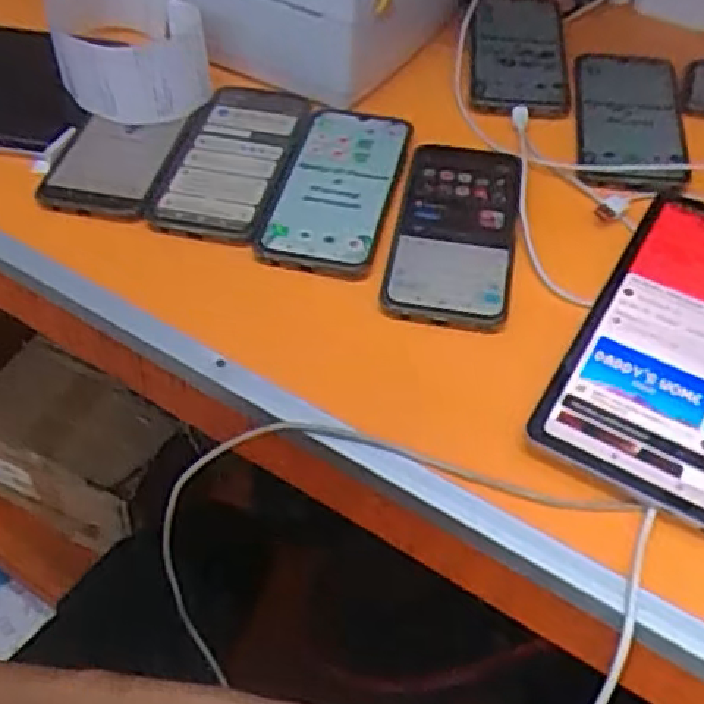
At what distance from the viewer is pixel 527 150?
659mm

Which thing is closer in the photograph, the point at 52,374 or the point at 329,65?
the point at 329,65

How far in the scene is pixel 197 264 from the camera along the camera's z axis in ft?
1.87

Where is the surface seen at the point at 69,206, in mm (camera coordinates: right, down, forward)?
(-197, -102, 600)

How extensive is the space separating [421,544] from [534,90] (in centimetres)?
40.8

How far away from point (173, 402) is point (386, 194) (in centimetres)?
20.9

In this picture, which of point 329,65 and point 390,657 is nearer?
point 329,65

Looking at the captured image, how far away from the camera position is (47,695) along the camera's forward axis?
46.0 cm

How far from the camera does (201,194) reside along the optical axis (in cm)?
60.5

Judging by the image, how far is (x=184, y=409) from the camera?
21.45 inches

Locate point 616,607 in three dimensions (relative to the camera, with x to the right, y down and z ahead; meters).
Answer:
(0.128, 0.124, 0.435)

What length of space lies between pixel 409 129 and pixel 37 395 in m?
0.66

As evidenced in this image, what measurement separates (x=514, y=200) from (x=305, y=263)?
15.6 cm

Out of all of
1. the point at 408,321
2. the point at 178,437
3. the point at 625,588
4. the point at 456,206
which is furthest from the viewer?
the point at 178,437

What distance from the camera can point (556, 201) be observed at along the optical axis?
2.045 feet

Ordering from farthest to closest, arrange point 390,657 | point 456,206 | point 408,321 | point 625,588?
point 390,657 > point 456,206 > point 408,321 > point 625,588

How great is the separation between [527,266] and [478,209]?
0.06 m

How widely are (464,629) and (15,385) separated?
62.0cm

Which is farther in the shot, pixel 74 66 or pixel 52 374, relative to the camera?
pixel 52 374

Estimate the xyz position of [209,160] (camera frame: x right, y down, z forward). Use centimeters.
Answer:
(-10.4, -14.0, 63.1)

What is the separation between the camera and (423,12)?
790mm

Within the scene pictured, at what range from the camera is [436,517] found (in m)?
0.47

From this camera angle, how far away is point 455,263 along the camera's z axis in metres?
0.57
